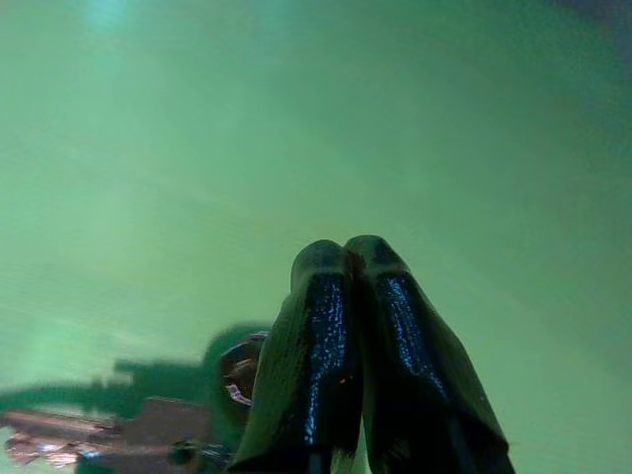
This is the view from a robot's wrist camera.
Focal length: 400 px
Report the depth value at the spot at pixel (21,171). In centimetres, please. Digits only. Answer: 13.0
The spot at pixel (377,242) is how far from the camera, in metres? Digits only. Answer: 0.088
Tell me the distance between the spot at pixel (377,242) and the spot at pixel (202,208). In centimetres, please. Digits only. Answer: 8.2
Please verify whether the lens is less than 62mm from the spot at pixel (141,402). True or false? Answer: False
